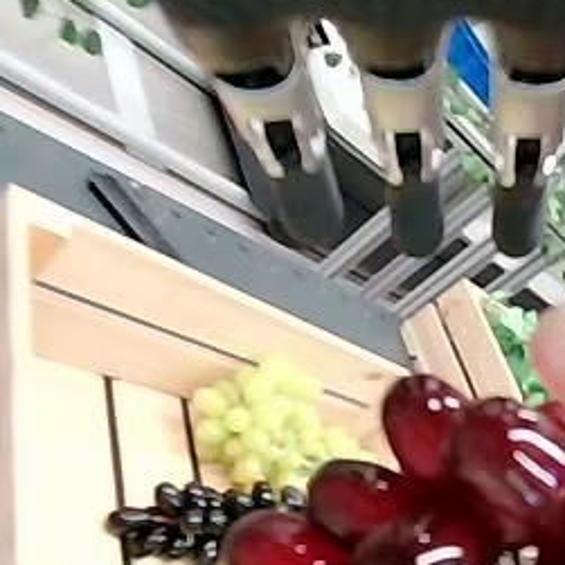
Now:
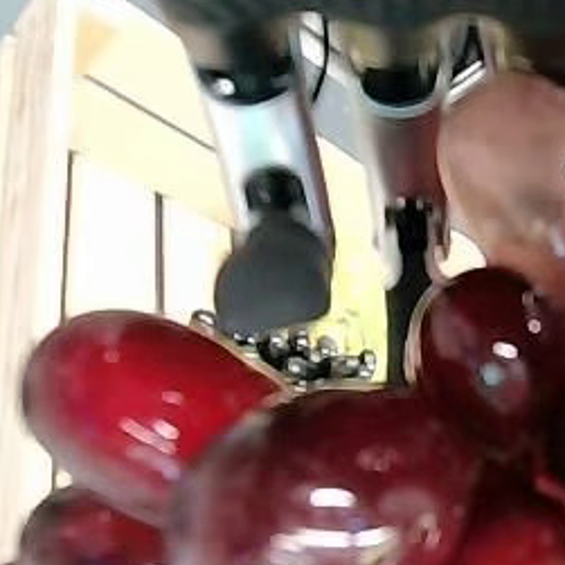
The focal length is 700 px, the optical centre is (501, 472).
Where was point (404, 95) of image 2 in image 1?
moved
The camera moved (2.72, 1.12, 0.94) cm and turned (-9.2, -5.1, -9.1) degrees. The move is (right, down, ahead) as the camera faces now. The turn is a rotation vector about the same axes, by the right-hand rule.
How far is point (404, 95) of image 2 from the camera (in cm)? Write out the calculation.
Match in image 1: it moved, so can't triangulate
Estimated depth ≈ 12.8 cm
